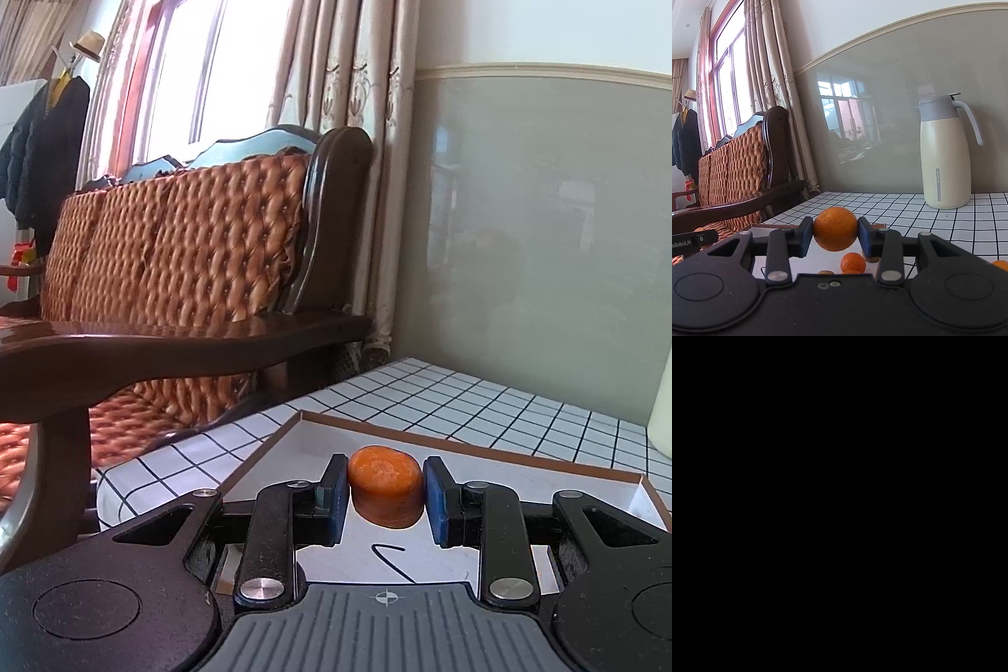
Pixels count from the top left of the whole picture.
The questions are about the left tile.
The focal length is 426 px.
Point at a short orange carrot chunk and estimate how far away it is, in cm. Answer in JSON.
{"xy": [386, 486], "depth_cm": 13.0}
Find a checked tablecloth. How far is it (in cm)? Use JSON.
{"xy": [502, 404], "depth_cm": 58.9}
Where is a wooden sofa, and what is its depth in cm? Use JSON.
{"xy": [161, 290], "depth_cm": 81.7}
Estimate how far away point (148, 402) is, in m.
0.798
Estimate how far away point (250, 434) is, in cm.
42.5
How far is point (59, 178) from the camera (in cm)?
140.9
